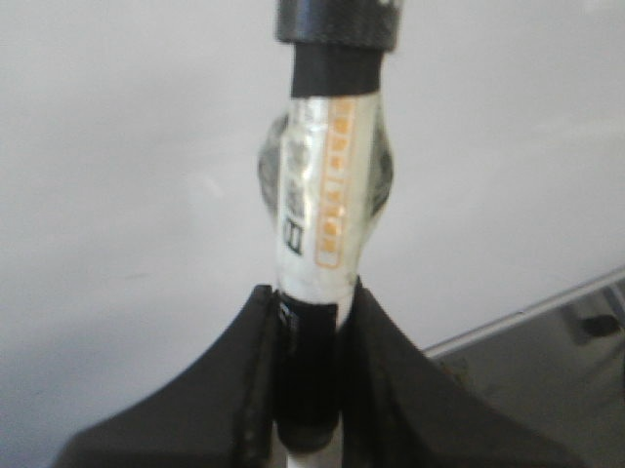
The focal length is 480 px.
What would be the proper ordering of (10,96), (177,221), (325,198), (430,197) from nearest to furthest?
(325,198), (10,96), (177,221), (430,197)

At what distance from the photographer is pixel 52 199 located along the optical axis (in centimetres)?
18.5

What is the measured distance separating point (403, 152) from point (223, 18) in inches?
4.43

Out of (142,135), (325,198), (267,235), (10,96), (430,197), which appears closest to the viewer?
(325,198)

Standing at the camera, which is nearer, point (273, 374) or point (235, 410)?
point (235, 410)

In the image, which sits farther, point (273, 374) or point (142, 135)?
point (142, 135)

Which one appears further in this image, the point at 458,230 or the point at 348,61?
the point at 458,230

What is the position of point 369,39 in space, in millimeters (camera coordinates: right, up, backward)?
(9, 28, -78)

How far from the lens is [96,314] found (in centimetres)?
22.5

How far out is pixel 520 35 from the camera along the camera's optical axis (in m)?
0.231

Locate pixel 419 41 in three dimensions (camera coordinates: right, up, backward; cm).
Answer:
(4.7, 7.5, -21.1)

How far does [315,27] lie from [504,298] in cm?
34.7

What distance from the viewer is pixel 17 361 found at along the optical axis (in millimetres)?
223

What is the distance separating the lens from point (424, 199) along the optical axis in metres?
0.270

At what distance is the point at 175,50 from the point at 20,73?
0.164 ft

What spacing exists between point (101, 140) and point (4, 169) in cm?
3.4

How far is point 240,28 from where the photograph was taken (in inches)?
6.99

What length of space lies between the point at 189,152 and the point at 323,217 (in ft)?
0.400

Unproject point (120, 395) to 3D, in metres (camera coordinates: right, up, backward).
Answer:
(-0.106, -0.101, -0.266)

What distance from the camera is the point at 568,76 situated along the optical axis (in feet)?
0.850

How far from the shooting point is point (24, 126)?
0.546ft

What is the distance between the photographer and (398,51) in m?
0.210

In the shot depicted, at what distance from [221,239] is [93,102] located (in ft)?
0.278
